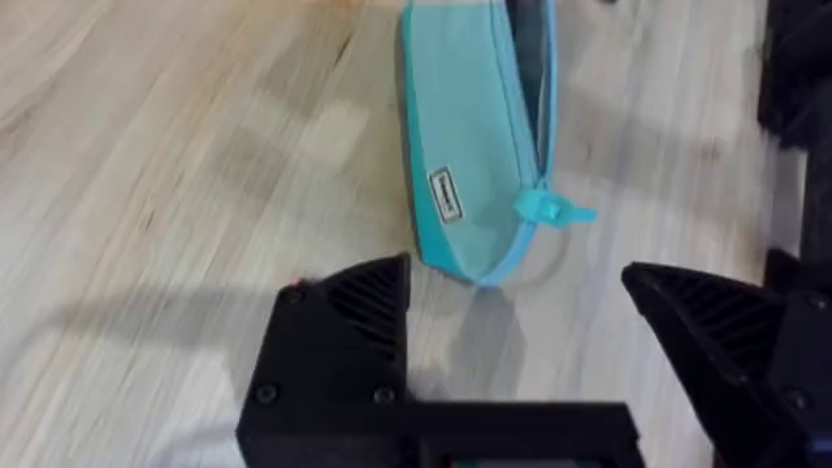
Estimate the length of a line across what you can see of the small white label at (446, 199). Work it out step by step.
Actual size ≈ 3.2 cm
Endpoints: (437, 171), (453, 220)
Size in the image = sqrt((453 - 437)^2 + (220 - 171)^2) = 52 px
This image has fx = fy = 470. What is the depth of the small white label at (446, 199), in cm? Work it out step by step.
Depth = focal length * actual size / size in the image = 470 * 3.2 / 52 = 28.9 cm
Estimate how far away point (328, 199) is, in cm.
31.6
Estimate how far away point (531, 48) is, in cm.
27.2
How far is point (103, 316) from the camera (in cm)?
26.2
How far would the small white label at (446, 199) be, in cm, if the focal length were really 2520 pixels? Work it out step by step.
Depth = focal length * actual size / size in the image = 2520 * 3.2 / 52 = 155.1 cm
